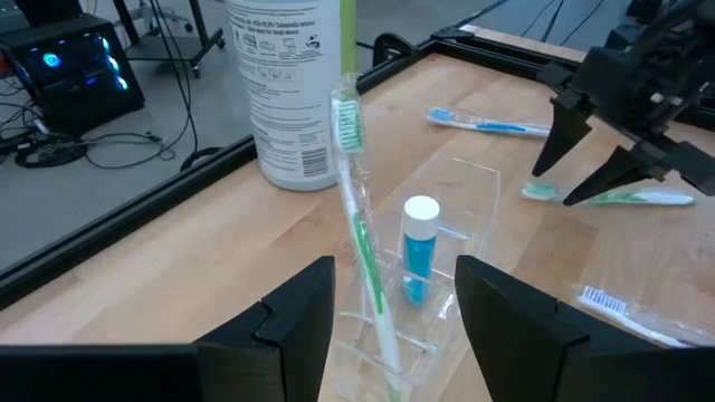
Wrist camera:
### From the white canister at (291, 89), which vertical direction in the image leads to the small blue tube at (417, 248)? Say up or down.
down

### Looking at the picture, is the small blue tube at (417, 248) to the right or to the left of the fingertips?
right

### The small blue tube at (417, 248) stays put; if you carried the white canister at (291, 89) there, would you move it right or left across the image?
right

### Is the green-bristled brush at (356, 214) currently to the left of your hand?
yes

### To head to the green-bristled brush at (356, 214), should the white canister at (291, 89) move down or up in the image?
down

